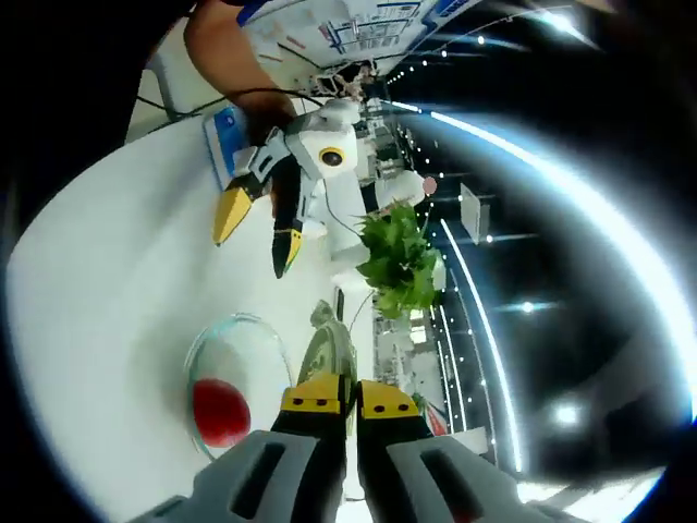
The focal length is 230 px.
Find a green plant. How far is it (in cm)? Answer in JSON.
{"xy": [398, 269], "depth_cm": 60.7}
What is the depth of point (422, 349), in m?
5.389
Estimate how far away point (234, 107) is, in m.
0.211
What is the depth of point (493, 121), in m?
2.689
